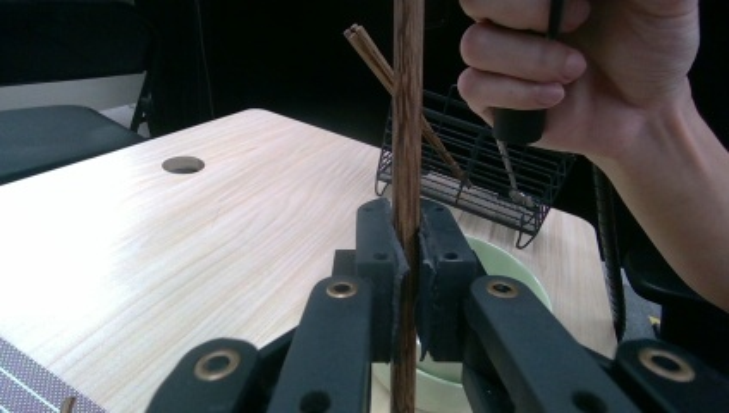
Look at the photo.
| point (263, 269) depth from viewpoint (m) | 0.341 |
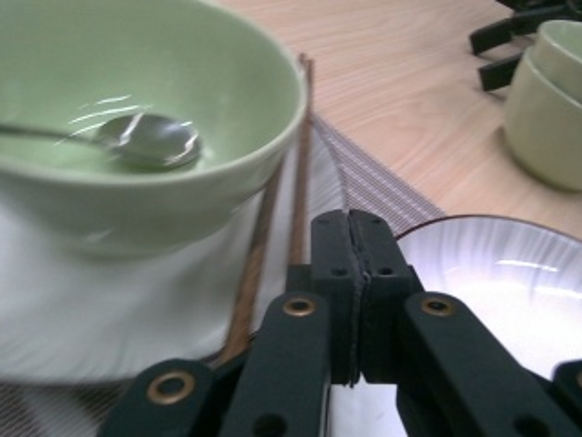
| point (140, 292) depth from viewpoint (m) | 0.161 |
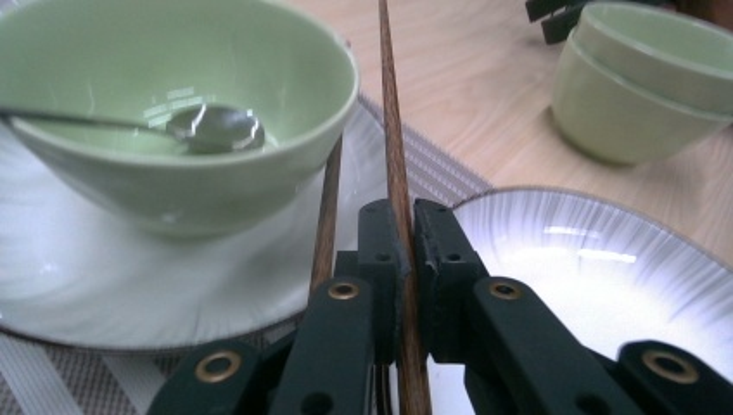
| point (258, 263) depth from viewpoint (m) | 0.169 |
